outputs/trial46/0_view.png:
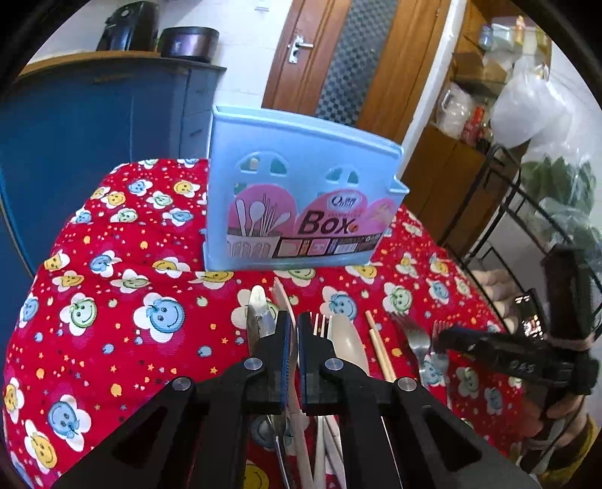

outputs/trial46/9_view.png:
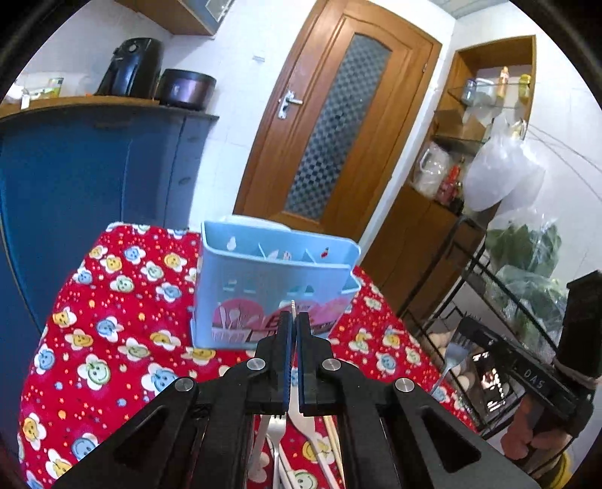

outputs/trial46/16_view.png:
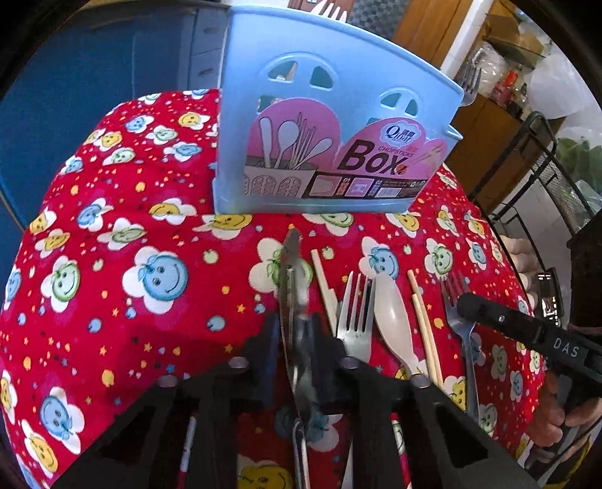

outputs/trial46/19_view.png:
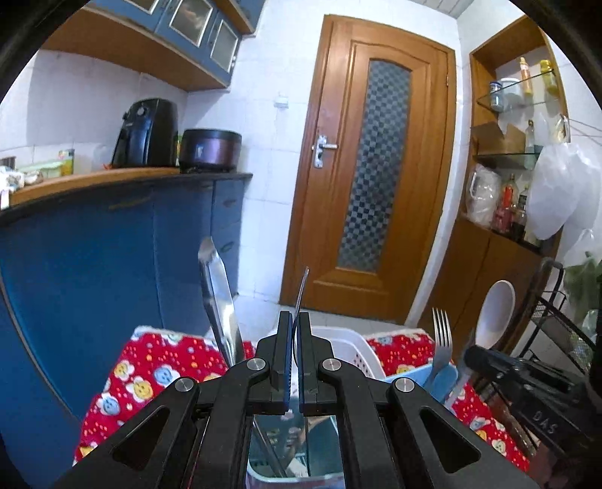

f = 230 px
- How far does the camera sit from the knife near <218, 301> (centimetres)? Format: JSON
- {"answer_cm": 14.4}
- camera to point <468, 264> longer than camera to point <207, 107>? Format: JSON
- {"answer": false}
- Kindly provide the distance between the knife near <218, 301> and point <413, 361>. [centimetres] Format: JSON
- {"answer_cm": 36.2}
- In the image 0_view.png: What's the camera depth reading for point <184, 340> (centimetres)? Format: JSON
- {"answer_cm": 14.1}
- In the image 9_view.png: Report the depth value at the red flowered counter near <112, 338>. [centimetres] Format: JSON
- {"answer_cm": 19.4}
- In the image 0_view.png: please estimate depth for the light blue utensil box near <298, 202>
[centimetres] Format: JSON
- {"answer_cm": 16.7}
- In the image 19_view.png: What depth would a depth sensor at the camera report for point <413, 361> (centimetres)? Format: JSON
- {"answer_cm": 34.6}
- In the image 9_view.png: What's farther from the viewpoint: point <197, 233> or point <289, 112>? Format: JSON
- {"answer": "point <289, 112>"}
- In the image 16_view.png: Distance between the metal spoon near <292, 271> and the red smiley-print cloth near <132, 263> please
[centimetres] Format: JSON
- {"answer_cm": 9.3}
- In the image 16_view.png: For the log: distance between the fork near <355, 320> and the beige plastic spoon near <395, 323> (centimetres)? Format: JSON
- {"answer_cm": 2.9}
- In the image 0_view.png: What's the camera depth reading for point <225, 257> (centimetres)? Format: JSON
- {"answer_cm": 18.8}
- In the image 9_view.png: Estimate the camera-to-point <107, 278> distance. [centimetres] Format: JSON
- {"answer_cm": 25.7}
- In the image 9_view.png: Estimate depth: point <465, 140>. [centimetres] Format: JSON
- {"answer_cm": 78.1}
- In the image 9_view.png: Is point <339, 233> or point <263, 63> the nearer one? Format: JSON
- {"answer": "point <263, 63>"}
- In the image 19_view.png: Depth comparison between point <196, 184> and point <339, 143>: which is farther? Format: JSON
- {"answer": "point <339, 143>"}
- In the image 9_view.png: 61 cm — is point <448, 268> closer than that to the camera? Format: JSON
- {"answer": false}
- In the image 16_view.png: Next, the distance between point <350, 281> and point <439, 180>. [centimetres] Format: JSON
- {"answer_cm": 27.7}
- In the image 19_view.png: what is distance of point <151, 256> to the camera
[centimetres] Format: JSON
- {"answer_cm": 58.5}
